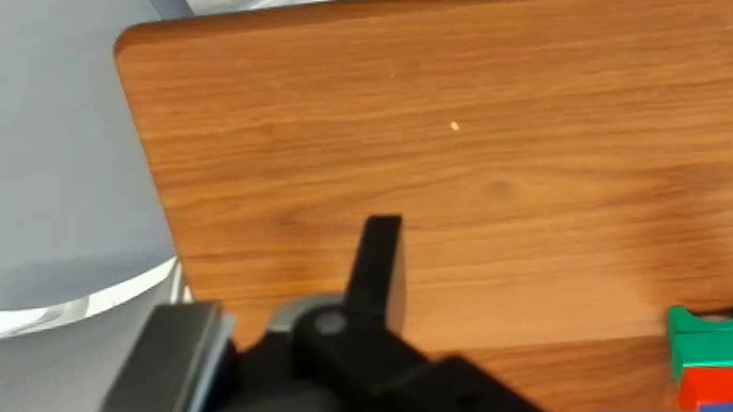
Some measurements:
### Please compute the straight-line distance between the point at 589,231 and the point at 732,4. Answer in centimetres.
approx. 16.6 cm

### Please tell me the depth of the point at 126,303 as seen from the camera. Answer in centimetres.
approx. 99.1 cm

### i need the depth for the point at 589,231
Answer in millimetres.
approx. 494 mm

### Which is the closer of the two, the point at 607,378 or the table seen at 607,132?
the table seen at 607,132

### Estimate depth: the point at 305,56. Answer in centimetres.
approx. 45.9 cm

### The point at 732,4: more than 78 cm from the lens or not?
nope

